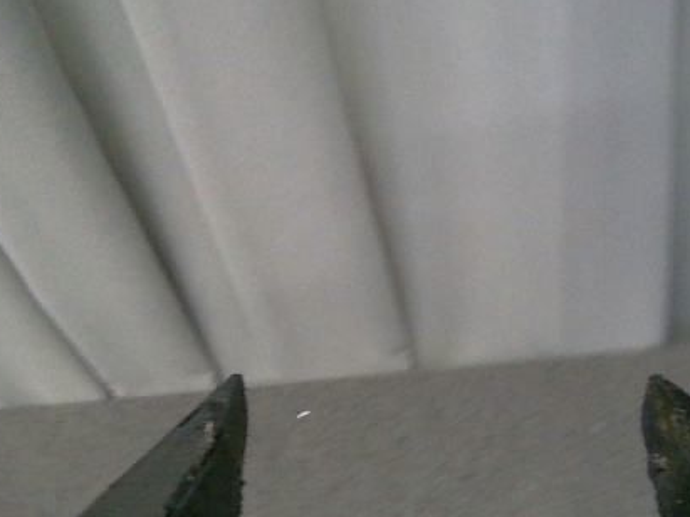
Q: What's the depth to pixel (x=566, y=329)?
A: ~42.7 cm
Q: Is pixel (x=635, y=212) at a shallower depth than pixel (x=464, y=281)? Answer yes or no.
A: Yes
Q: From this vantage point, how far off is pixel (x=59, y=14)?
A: ~34.7 cm
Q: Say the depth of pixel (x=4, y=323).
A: ~44.8 cm
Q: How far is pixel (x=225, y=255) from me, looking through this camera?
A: ~40.1 cm
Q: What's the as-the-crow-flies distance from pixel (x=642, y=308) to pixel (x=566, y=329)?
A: ~4.8 cm
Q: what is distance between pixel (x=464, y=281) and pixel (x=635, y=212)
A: ~11.6 cm
